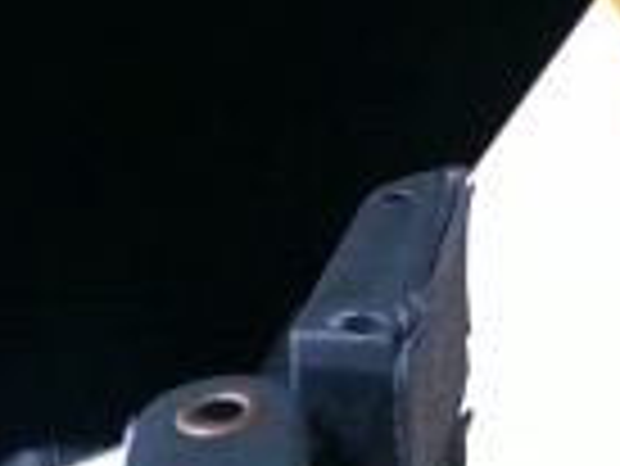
Between pixel (405, 97) and pixel (617, 165), how far is it?
A: 111.2 cm
B: 69.0 cm
B
Estimate the distance that separates pixel (414, 52) and pixel (196, 332).
A: 39.0 cm
B: 55.9 cm
A
For this image, determine the depth of pixel (196, 332).
A: 546.0 cm
B: 115.0 cm
C: 1189.5 cm
D: 250.6 cm
B
what depth is pixel (2, 260) at
A: 106.4 cm
B: 163.6 cm
C: 251.6 cm
A
